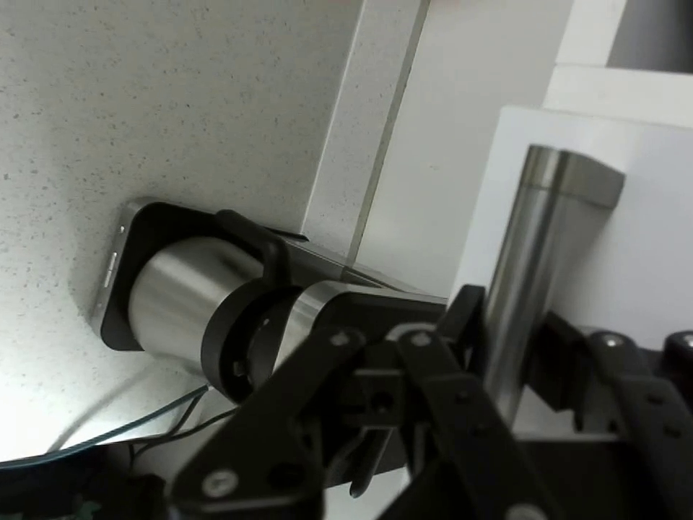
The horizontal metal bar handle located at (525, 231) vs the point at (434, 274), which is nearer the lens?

the horizontal metal bar handle located at (525, 231)

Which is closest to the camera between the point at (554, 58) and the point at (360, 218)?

the point at (554, 58)

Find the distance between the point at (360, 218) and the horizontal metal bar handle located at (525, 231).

61.7 cm

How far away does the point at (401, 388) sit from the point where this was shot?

11.3 cm

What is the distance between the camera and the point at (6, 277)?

55.1 cm

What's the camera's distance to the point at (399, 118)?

72.5 cm

